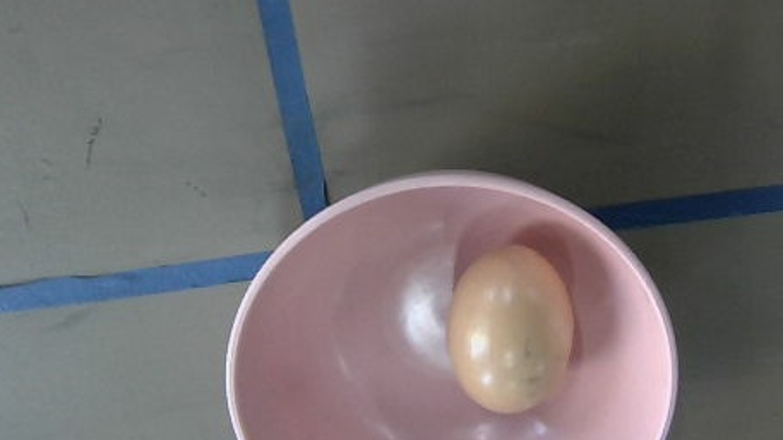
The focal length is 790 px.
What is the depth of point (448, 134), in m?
0.27
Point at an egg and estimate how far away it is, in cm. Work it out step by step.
Location: (509, 321)
Opposite edges: (510, 245), (510, 411)
Span in pixels = 411 − 245 = 166 px
Actual span ≈ 5.5 cm
Depth = focal length × actual span ÷ span in pixels = 790 × 5.5 ÷ 166 = 26.2 cm
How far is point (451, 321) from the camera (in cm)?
26.4
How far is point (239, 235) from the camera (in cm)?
27.8
